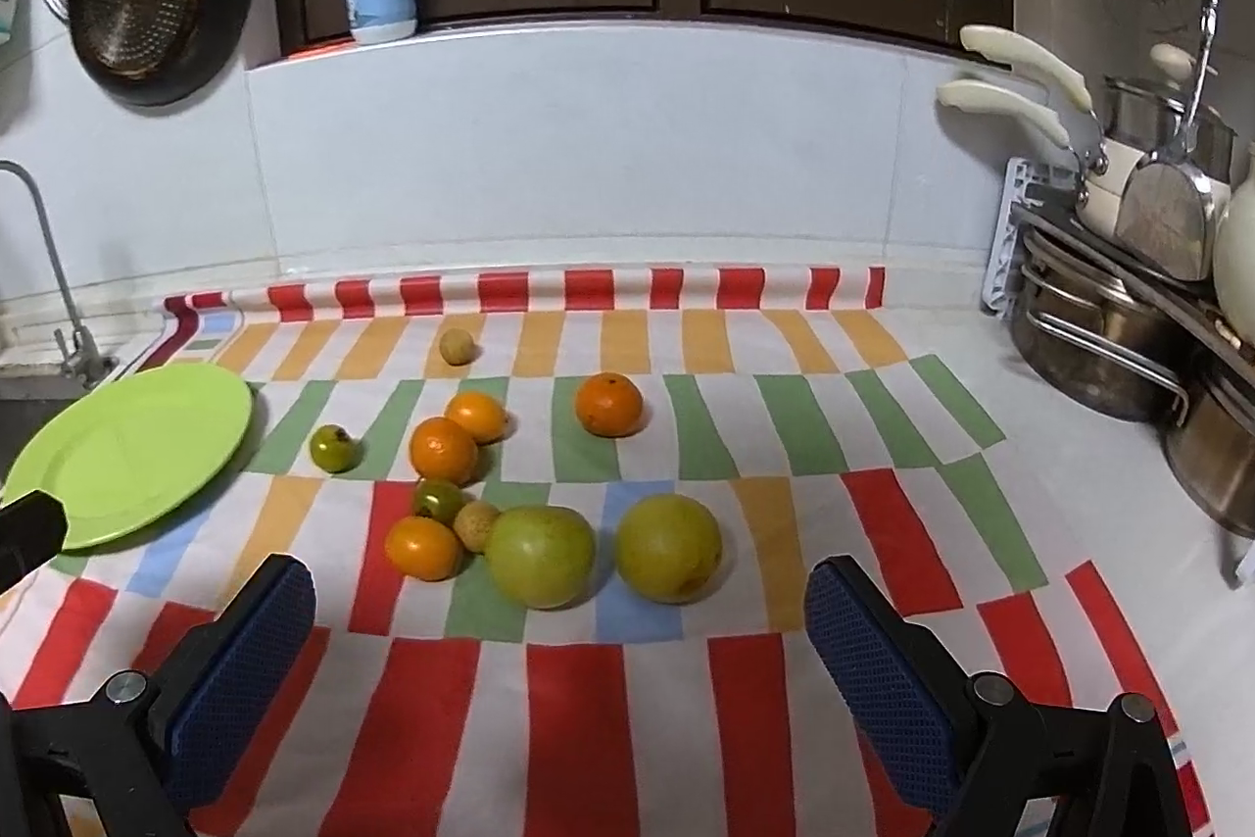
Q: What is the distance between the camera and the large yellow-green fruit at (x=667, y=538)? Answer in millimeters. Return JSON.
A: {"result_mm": 252}
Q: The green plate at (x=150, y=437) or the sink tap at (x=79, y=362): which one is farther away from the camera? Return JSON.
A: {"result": "sink tap"}
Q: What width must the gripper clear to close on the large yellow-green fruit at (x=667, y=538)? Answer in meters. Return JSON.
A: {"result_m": 0.047}
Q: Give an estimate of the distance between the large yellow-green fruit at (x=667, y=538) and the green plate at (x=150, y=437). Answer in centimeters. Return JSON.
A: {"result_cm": 38.1}
